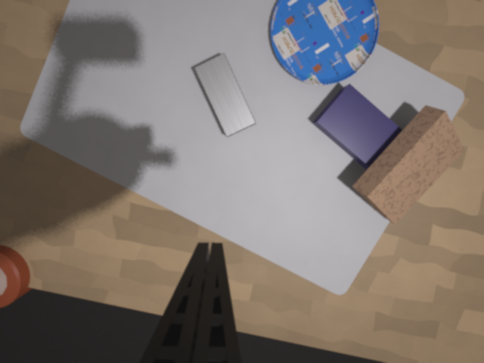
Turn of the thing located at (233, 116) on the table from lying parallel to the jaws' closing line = 64 degrees
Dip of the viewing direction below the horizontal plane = 82 degrees
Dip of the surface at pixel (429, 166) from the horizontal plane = 32 degrees
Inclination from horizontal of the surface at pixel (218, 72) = 0 degrees
